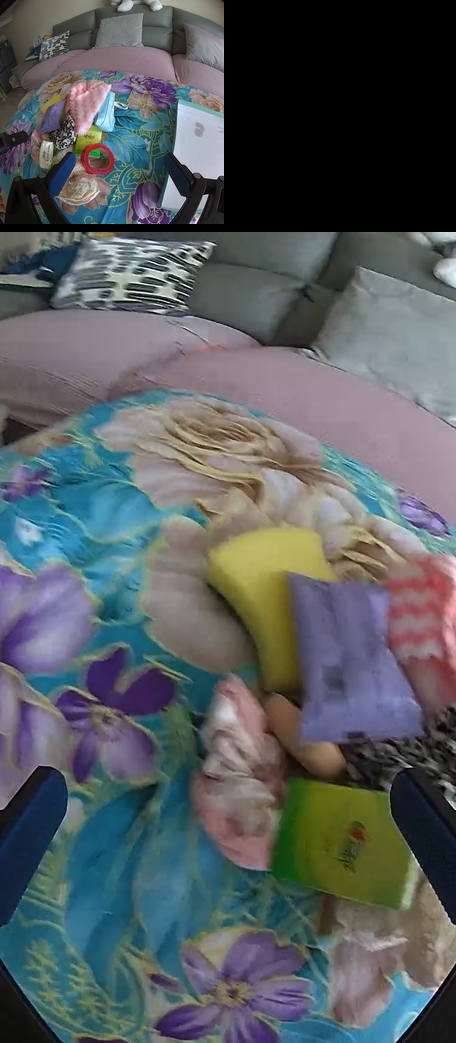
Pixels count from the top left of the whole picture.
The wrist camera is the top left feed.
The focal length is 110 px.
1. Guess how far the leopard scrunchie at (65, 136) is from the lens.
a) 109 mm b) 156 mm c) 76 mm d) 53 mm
b
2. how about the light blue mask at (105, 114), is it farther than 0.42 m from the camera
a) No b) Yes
a
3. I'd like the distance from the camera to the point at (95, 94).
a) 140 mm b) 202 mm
b
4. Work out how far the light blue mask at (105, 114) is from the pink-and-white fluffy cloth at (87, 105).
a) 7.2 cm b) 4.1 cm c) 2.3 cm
b
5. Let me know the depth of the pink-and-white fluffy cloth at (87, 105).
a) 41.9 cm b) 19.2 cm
b
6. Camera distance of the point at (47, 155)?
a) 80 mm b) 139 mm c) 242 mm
b
